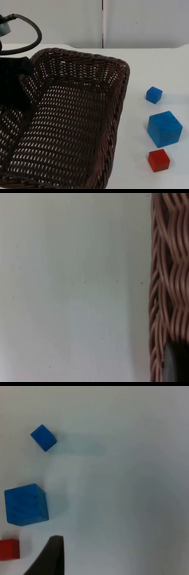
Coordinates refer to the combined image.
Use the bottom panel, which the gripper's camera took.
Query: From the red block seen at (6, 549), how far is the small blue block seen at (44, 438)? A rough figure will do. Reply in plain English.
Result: Roughly 7 inches.
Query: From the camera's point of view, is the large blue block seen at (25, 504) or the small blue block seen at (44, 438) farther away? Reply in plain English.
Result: The small blue block, I'd say.
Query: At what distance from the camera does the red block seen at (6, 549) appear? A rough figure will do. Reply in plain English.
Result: Depth: 14 inches.
